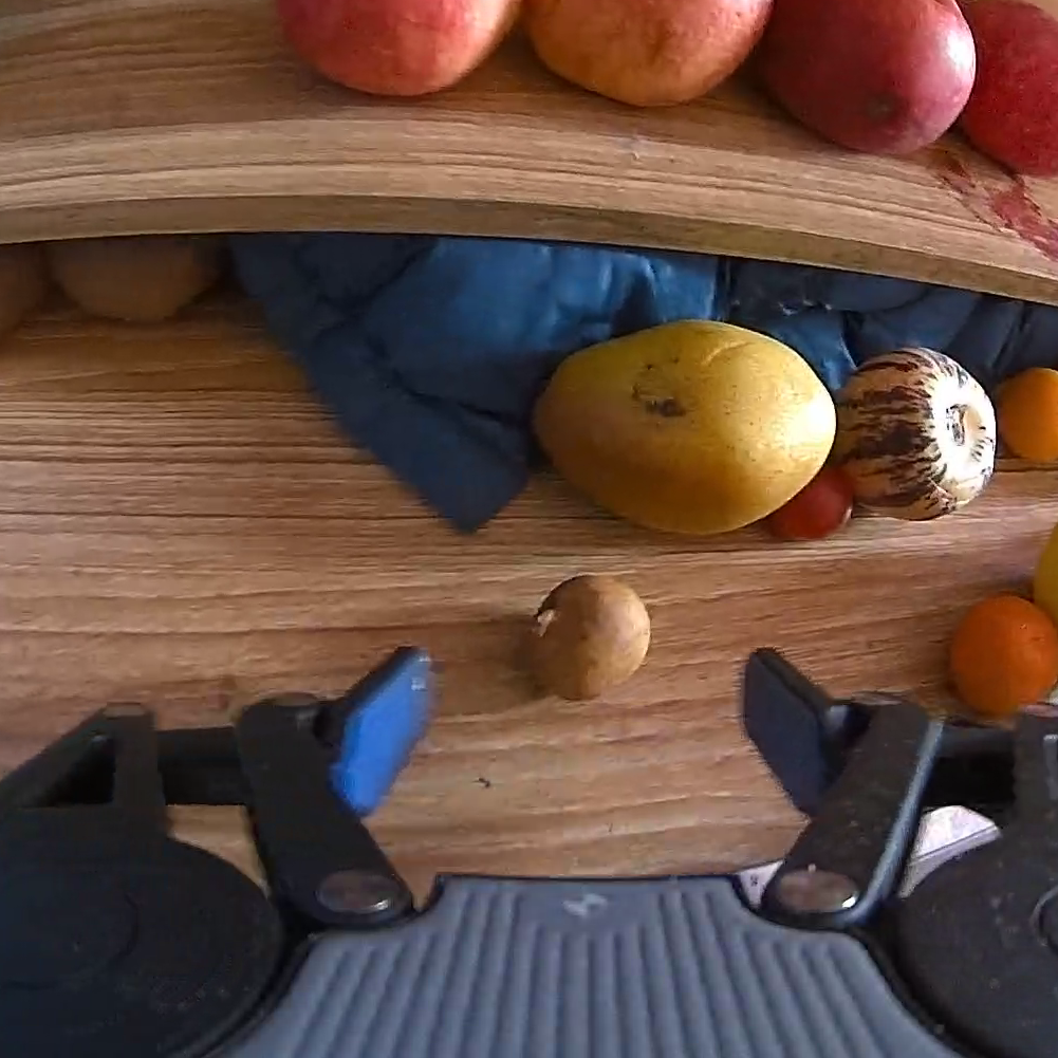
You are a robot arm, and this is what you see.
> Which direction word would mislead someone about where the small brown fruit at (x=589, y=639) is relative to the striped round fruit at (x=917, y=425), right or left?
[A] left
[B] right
[B] right
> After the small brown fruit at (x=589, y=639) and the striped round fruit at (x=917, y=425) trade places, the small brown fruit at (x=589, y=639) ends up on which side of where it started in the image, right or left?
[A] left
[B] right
[B] right
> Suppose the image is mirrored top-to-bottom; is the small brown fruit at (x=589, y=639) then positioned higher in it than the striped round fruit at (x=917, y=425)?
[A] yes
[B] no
[A] yes
